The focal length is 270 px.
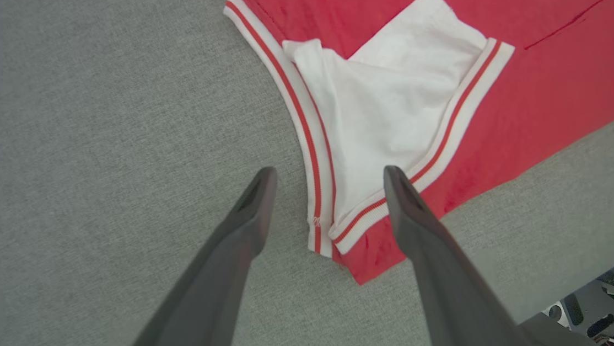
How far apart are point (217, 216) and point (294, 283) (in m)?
0.066

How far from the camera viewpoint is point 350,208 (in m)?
0.165

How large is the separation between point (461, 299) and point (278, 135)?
131 millimetres

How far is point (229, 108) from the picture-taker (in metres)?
0.165

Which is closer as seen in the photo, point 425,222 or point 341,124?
point 425,222

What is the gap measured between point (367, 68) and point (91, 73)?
0.552 ft

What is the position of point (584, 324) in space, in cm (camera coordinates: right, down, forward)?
(47.1, 26.1, 42.1)

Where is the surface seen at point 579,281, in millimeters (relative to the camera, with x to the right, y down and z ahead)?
(224, 90, 205)

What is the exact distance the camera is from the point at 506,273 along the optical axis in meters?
0.192

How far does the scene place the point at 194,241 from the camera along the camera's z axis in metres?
0.174

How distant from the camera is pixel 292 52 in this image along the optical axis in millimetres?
149

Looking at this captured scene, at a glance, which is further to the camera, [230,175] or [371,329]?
[371,329]

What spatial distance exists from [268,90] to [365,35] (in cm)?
6.9

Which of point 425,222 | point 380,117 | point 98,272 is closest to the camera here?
point 425,222

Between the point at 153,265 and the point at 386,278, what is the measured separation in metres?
0.152

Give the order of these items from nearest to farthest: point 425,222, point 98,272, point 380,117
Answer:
1. point 425,222
2. point 380,117
3. point 98,272

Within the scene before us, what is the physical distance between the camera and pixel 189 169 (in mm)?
169

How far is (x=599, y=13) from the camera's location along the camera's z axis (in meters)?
0.164

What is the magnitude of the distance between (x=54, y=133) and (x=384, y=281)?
0.233 m

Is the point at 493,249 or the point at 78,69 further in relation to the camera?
the point at 493,249

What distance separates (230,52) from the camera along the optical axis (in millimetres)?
163

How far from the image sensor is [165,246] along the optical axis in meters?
0.174

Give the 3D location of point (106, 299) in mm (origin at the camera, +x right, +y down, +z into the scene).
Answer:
(-128, 81, 178)
